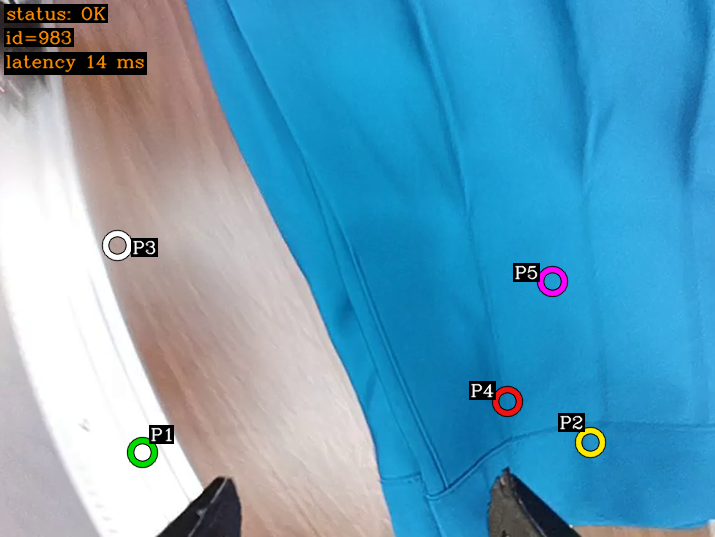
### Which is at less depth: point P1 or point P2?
point P2

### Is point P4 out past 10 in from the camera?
no

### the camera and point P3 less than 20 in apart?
yes

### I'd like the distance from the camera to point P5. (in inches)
6.9 in

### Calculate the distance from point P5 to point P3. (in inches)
10.4 in

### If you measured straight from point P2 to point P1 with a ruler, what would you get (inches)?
10.6 in

